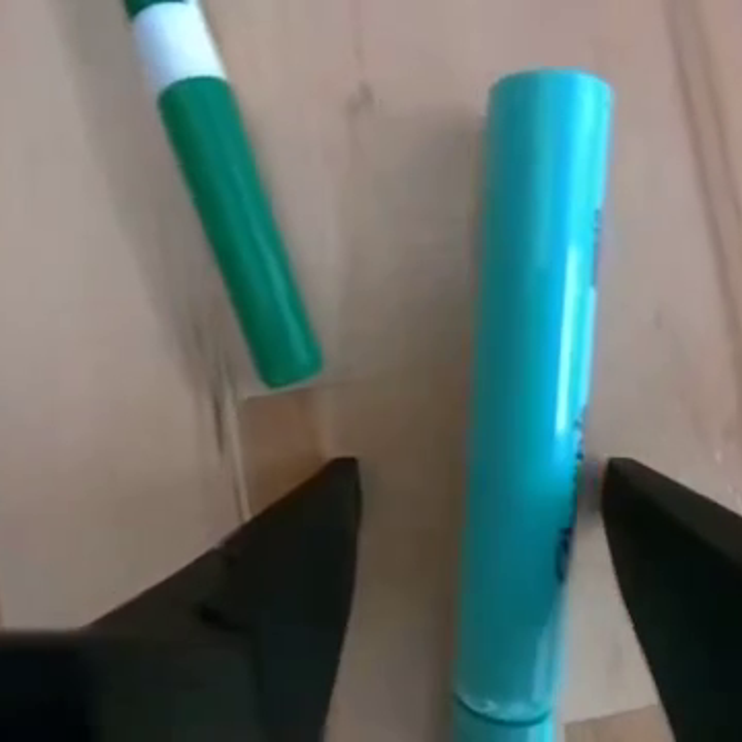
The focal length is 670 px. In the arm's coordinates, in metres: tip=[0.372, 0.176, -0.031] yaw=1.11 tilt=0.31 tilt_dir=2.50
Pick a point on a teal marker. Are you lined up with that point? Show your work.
Teal marker: at (526, 392)
Spot straight below the gripper: (487, 483)
Gap right in the picture ≈ -0.001 m
Gap up in the picture ≈ 0.018 m
Picture right, in the arm's axes = (cos(yaw), sin(yaw)) = (cos(1.11), sin(1.11)) = (0.445, 0.896)
Picture up, in the arm's axes = (-sin(yaw), cos(yaw)) = (-0.896, 0.445)
Move = gap right × picture right + gap up × picture up = -0.001 × (0.445, 0.896) + 0.018 × (-0.896, 0.445) = (-0.017, 0.007) m
Goal = tip + move = (0.372, 0.176) + (-0.017, 0.007) = (0.355, 0.183) m
Length of the move = √((-0.017)² + 0.007²) = 0.018 m
Lined up (within 0.02 m)? 0.018 < 0.02, so yes
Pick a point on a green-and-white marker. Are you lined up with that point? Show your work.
Green-and-white marker: at (227, 196)
Spot straight below the gripper: (487, 483)
Gap right in the picture ≈ -0.035 m
Gap up in the picture ≈ 0.041 m
Picture right, in the arm's axes = (cos(yaw), sin(yaw)) = (cos(1.11), sin(1.11)) = (0.445, 0.896)
Picture up, in the arm's axes = (-sin(yaw), cos(yaw)) = (-0.896, 0.445)
Move = gap right × picture right + gap up × picture up = -0.035 × (0.445, 0.896) + 0.041 × (-0.896, 0.445) = (-0.052, -0.013) m
Goal = tip + move = (0.372, 0.176) + (-0.052, -0.013) = (0.320, 0.163) m
Length of the move = √((-0.052)² + (-0.013)²) = 0.054 m
Lined up (within 0.02 m)? 0.054 ≥ 0.02, so no
